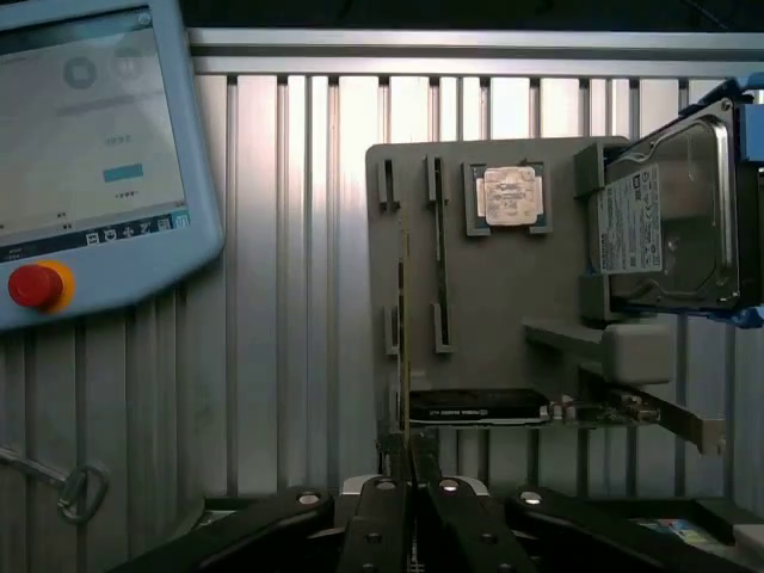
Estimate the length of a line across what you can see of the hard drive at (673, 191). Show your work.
Real size ≈ 10.2 cm
Edges: (673, 124), (675, 310)
Size in the image = √((675 − 673)² + (310 − 124)²) = 186 px
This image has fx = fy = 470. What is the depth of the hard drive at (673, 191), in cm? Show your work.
Distance = focal length × real size ÷ size in the image = 470 × 10.2 ÷ 186 = 25.8 cm
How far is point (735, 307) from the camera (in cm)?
22.0
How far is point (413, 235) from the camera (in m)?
0.360
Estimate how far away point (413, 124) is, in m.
0.369
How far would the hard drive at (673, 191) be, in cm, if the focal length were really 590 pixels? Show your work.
Distance = focal length × real size ÷ size in the image = 590 × 10.2 ÷ 186 = 32.4 cm
